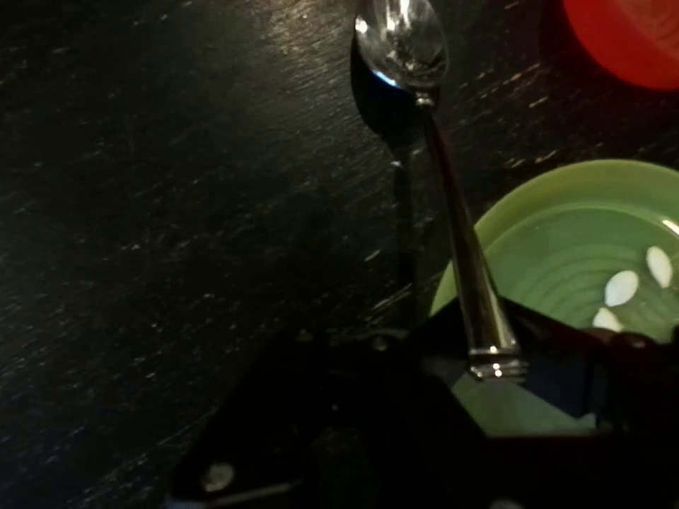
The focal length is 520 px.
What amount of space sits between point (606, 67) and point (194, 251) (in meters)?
0.211

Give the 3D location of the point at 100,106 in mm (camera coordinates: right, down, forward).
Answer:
(-98, -61, 223)

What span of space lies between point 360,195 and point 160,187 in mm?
84

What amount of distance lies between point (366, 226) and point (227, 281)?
6.4 centimetres

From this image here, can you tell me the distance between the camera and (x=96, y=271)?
21.8cm

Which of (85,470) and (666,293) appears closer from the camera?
(85,470)

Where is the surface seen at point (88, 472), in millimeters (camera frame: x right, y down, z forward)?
(-98, 86, 213)

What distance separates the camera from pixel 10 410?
213mm

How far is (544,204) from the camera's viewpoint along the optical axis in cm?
23.0

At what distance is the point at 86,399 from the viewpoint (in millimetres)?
215

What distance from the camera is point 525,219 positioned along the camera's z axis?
0.230m

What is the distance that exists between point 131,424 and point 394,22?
198 mm

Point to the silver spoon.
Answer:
[453,184]

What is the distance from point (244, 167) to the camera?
227 mm

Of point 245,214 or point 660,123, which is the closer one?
point 245,214

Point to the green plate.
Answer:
[605,177]

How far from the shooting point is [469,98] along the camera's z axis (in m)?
0.239

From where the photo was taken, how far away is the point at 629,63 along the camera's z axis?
0.227 meters
